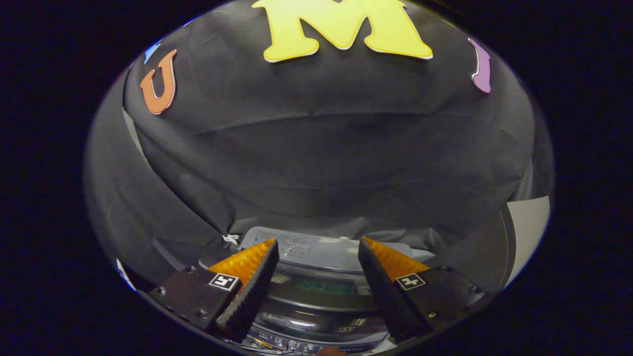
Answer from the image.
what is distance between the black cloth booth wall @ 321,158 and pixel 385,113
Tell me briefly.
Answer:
Roughly 22.2 cm in a straight line.
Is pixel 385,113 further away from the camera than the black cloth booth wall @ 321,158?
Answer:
No.
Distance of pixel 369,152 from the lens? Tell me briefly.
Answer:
Roughly 40.9 cm from the viewpoint.
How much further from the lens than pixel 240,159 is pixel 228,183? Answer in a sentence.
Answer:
Pixel 228,183 is 11.1 cm farther back.
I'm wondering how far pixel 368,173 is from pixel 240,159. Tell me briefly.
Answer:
Around 41.4 cm.
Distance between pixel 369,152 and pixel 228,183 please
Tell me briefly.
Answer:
Around 55.4 cm.
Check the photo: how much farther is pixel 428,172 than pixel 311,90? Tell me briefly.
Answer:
Estimated 14.0 cm.
